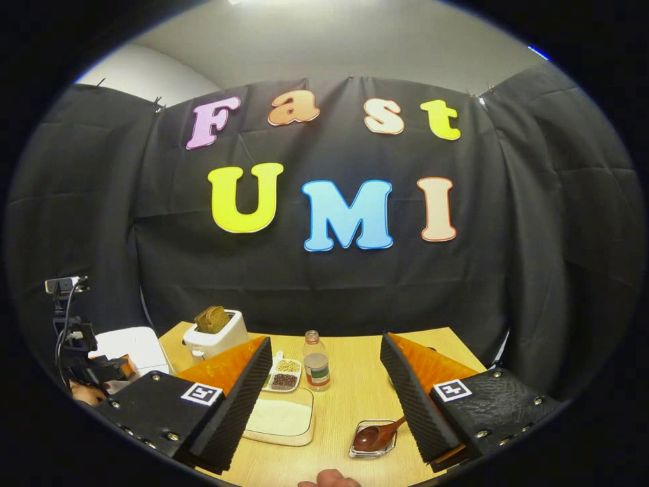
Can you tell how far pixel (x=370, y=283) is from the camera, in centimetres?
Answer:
83 centimetres
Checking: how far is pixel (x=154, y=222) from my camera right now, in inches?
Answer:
31 inches
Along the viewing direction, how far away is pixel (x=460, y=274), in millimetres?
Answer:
786 millimetres
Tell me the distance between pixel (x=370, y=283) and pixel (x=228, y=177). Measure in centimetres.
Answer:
76 centimetres
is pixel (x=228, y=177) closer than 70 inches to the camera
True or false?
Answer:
true
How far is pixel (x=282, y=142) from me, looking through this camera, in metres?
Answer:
0.81 metres
